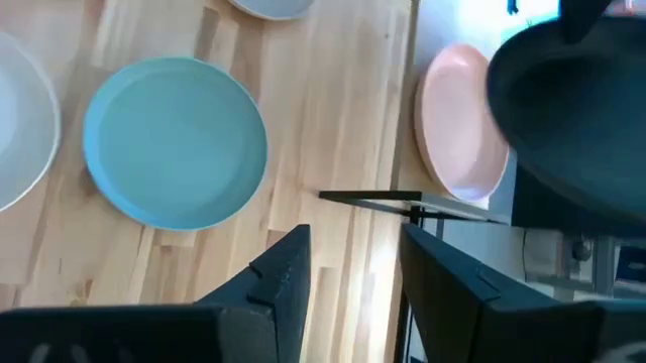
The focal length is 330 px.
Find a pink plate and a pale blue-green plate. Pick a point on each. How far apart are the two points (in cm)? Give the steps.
Pink plate: pixel (462, 146), depth ≈ 43.1 cm
Pale blue-green plate: pixel (176, 132), depth ≈ 35.9 cm
Difference across the image ≈ 34.5 cm
Depth difference = 43.1 − 35.9 = 7.2 cm
Total distance = √(difference across the image² + depth difference²) = √(34.5² + 7.2²) = 35.2 cm
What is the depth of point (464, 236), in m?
2.124
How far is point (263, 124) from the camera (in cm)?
40.3
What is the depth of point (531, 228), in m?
2.439
